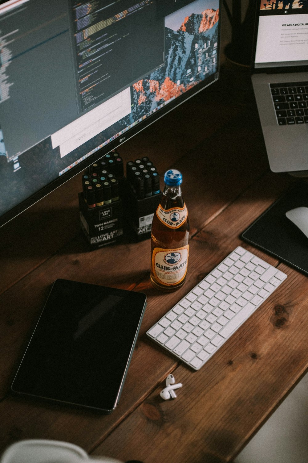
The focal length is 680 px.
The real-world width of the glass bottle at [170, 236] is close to 0.067 m.
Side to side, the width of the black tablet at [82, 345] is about 0.175 m.
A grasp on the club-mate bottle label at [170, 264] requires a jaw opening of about 0.083 m.
